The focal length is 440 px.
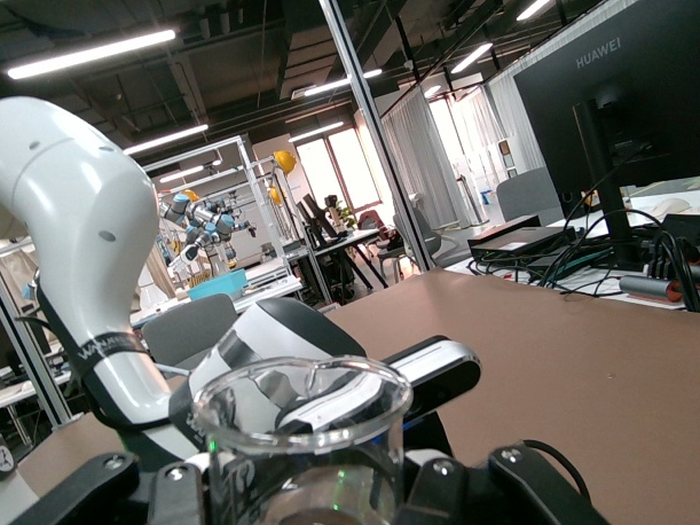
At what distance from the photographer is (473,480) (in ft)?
0.351

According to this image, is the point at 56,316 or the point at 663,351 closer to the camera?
the point at 56,316

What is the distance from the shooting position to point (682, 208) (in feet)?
3.551

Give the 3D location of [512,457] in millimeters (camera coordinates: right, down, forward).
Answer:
(38, 46, 103)

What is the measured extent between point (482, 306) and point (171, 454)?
71.3 cm

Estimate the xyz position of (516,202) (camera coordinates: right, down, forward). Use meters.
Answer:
(1.012, -0.366, 2.684)

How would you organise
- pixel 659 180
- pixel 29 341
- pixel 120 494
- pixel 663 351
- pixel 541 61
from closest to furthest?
1. pixel 120 494
2. pixel 663 351
3. pixel 659 180
4. pixel 541 61
5. pixel 29 341

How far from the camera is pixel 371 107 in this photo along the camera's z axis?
54.09 inches

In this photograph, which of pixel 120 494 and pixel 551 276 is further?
pixel 551 276

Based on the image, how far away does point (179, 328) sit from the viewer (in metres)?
2.200

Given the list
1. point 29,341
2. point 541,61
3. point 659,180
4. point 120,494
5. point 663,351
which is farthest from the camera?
point 29,341

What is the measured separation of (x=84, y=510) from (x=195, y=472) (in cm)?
2.7

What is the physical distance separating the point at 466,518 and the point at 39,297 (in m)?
0.423

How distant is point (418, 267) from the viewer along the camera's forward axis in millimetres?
1446

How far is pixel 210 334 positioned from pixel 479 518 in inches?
87.46

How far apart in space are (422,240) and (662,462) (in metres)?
1.106

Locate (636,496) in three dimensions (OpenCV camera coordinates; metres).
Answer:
(0.227, 0.186, 0.346)

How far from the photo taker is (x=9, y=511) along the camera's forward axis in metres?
0.628

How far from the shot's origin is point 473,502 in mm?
99

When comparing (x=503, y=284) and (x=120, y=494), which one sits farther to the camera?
(x=503, y=284)

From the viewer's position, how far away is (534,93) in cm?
103.8

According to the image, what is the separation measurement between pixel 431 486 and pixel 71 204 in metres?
0.404

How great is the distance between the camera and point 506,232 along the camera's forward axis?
137.3 cm
